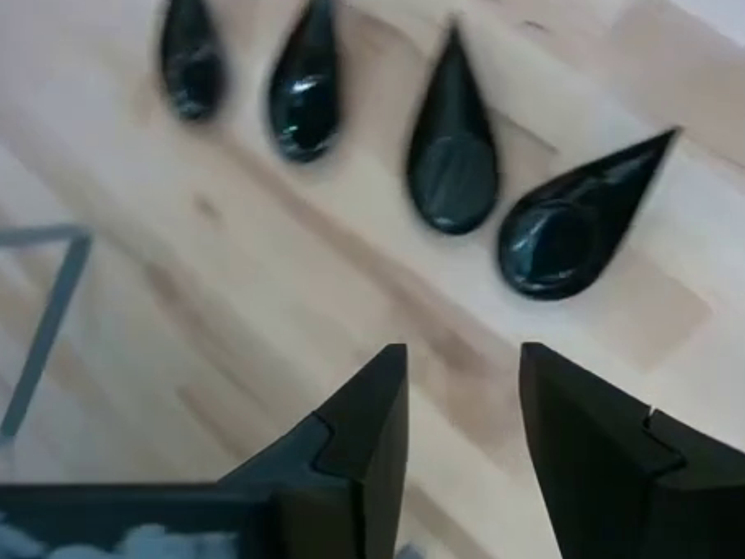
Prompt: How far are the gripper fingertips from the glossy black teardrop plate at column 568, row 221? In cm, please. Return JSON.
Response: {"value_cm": 14}

